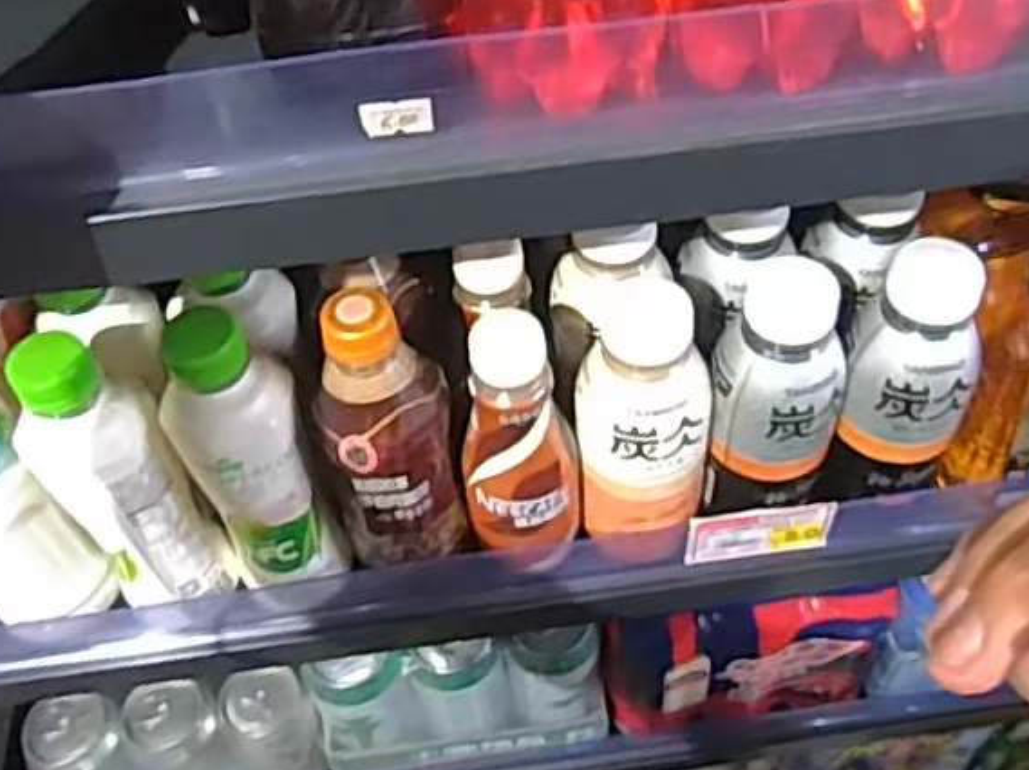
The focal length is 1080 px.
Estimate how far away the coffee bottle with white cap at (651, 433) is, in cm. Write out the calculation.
Endpoints: (639, 278), (639, 556)
Physical span ~ 13.5 cm
Span in pixels = 556 - 278 = 278 px
Distance from the camera = focal length * physical span / span in pixels = 1080 * 13.5 / 278 = 52.4 cm
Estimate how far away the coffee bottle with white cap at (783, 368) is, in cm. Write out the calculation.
Endpoints: (784, 254), (771, 505)
Physical span ~ 12.0 cm
Span in pixels = sqrt((784 - 771)**2 + (505 - 254)**2) = 251 px
Distance from the camera = focal length * physical span / span in pixels = 1080 * 12.0 / 251 = 51.6 cm
